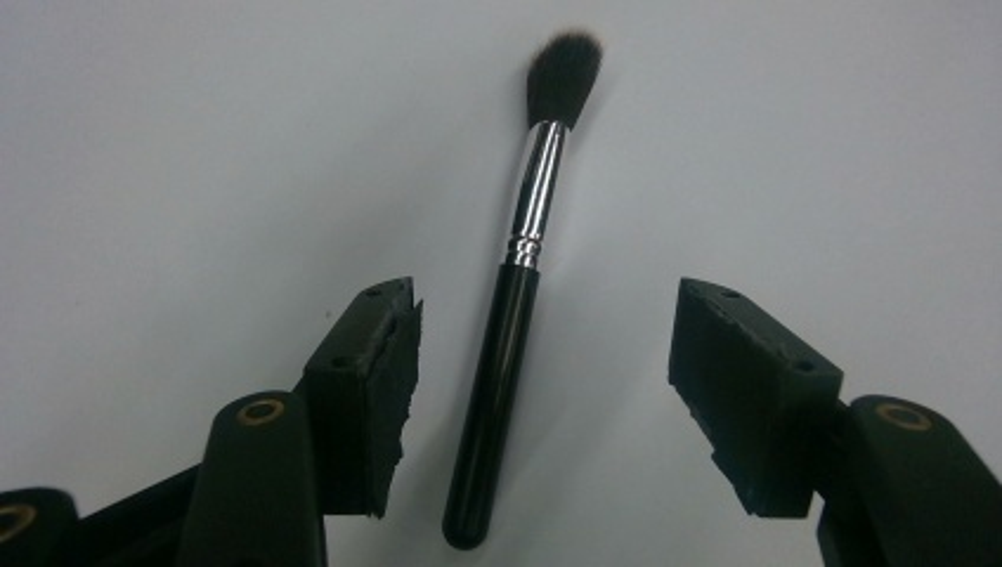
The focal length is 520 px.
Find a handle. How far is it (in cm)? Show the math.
Position in the image: (492, 398)
Opposite edges: (472, 404), (509, 411)
Span in the image = √((509 − 472)² + (411 − 404)²) = 38 px
Actual span ≈ 1.0 cm
Distance from the camera = focal length × actual span / span in the image = 520 × 1.0 / 38 = 13.7 cm
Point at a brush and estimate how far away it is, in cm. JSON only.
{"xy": [568, 60], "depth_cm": 15.5}
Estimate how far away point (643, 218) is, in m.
0.159
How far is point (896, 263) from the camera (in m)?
0.156
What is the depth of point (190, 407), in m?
0.143
